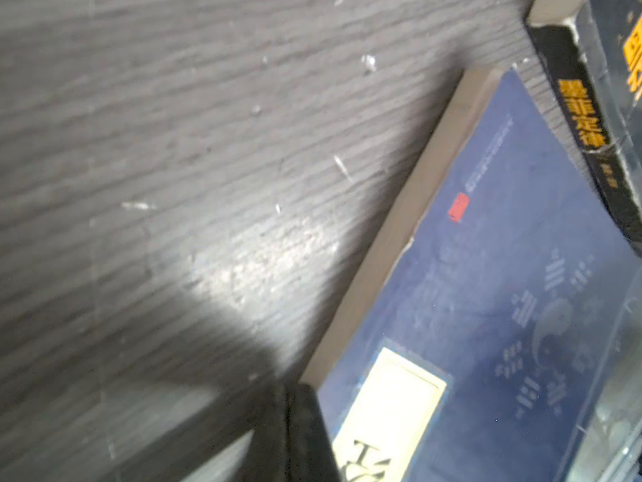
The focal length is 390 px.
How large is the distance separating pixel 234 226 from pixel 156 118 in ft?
0.087

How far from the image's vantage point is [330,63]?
0.278 ft

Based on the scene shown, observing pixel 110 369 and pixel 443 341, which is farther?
pixel 443 341

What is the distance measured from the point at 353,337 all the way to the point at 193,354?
1.53 inches

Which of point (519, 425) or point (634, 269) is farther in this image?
point (634, 269)

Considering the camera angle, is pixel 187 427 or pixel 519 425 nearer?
pixel 187 427

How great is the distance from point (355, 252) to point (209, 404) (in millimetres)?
50

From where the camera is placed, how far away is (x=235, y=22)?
69mm

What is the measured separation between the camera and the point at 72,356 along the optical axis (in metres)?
0.070

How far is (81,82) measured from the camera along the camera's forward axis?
2.26 inches

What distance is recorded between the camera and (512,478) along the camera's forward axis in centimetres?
15.2

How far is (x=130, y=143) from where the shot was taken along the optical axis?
0.213 ft

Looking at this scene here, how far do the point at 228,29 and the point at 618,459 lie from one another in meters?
0.397

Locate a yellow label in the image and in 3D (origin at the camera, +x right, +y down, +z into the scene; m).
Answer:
(396, 426), at (0.020, 0.047, 0.117)

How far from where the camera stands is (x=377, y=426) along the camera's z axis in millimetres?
113

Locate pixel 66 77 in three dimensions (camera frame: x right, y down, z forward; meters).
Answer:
(-0.041, -0.025, 0.056)

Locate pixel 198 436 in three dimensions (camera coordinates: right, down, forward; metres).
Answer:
(-0.029, 0.042, 0.094)

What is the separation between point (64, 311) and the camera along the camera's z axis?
67 mm
